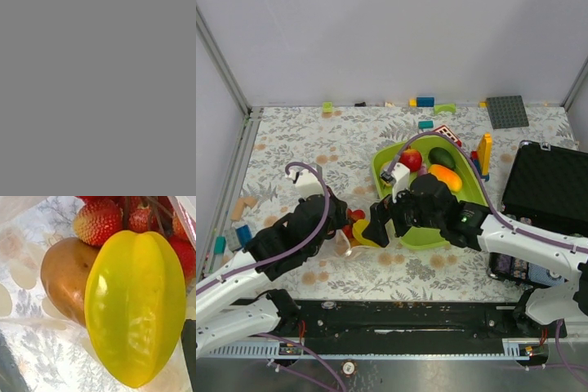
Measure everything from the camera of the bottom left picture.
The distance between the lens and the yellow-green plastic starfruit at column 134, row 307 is 22 cm.
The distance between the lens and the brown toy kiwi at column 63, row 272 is 27 cm.
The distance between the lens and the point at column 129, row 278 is 22 cm.
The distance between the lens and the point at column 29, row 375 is 37 cm.
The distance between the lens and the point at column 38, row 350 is 37 cm.
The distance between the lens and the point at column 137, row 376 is 23 cm.
